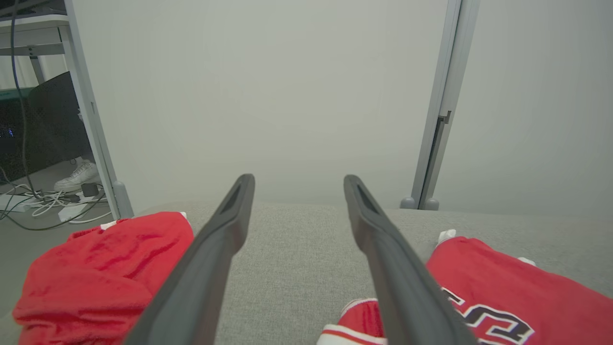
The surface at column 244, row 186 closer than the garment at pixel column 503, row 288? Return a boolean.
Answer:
True
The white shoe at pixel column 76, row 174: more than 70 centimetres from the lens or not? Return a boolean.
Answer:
True
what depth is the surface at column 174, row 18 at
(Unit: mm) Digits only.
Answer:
582
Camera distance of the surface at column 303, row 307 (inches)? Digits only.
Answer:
9.3
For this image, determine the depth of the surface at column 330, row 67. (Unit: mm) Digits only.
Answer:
592
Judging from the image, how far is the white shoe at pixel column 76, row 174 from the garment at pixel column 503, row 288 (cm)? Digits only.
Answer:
165.7
